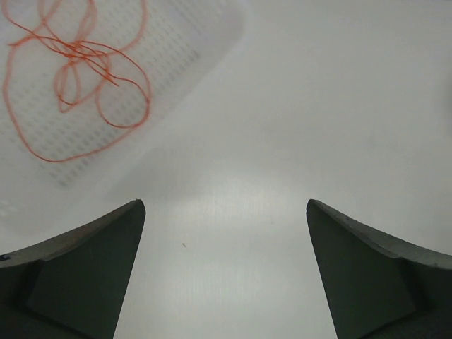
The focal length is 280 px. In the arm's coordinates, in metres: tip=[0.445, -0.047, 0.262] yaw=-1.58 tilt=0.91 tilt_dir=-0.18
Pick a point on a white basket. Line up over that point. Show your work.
White basket: at (191, 33)
Spot straight below the gripper: (182, 189)
Offset right in the image: about 0.013 m
Offset up in the image: about 0.220 m
Image right, in the arm's axes = (cos(yaw), sin(yaw)) = (cos(-1.58), sin(-1.58)) = (-0.009, -1.000)
Image up, in the arm's axes = (-sin(yaw), cos(yaw)) = (1.000, -0.009)
Move = offset right * image right + offset up * image up = 0.013 * (-0.009, -1.000) + 0.220 * (1.000, -0.009) = (0.220, -0.015) m
Goal = tip + move = (0.445, -0.047) + (0.220, -0.015) = (0.665, -0.062) m
Length of the move = sqrt(0.220^2 + (-0.015)^2) = 0.221 m
Already lined up (within 0.02 m)? 0.221 >= 0.02, so no
